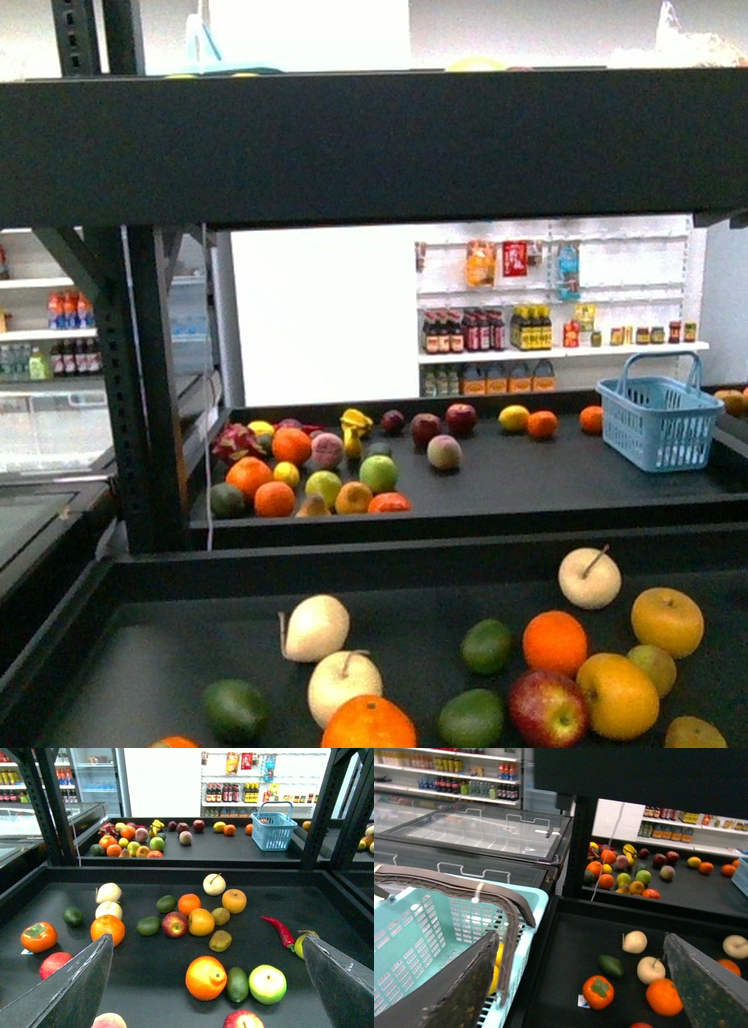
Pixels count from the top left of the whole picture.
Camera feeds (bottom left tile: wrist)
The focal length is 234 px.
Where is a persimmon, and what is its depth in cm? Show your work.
Pixel: (38, 936)
Edges: (32, 924), (45, 950)
Span in the image = √((45 - 32)² + (950 - 924)²) = 29 px
Real span ≈ 8.2 cm
Distance from the camera = focal length × real span / span in the image = 234 × 8.2 / 29 = 66.2 cm
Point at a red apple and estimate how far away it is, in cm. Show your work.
Pixel: (175, 925)
Edges: (161, 924), (188, 924)
Span in the image = 188 - 161 = 27 px
Real span ≈ 7.9 cm
Distance from the camera = focal length × real span / span in the image = 234 × 7.9 / 27 = 68.5 cm
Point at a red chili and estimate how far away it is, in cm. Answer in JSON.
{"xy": [279, 928], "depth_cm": 72.9}
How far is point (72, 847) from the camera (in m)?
1.034
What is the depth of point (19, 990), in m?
0.561
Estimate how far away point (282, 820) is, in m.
1.502
